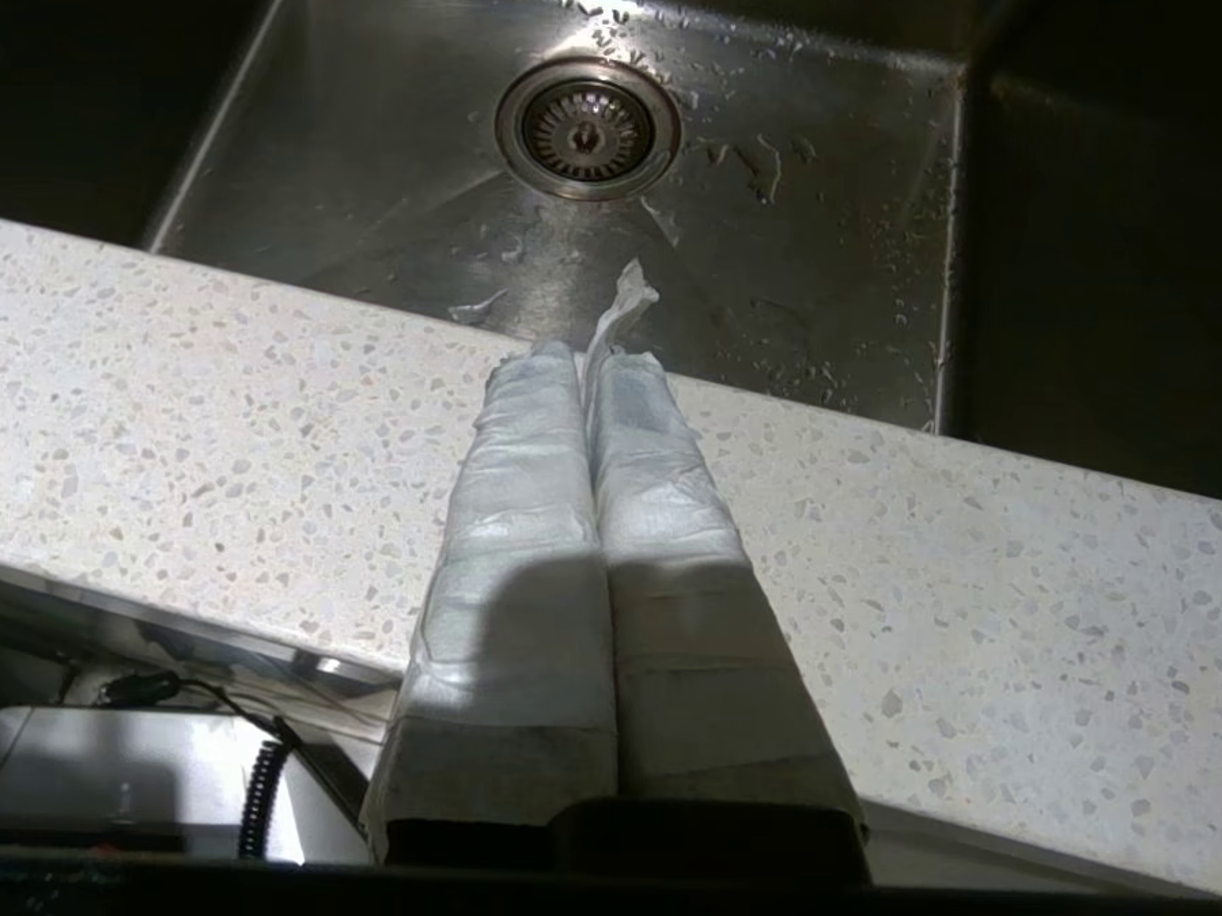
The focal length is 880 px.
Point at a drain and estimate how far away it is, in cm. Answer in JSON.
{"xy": [589, 116], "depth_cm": 56.2}
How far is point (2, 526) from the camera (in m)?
0.219
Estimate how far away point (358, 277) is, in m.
0.519
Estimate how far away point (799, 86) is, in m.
0.569
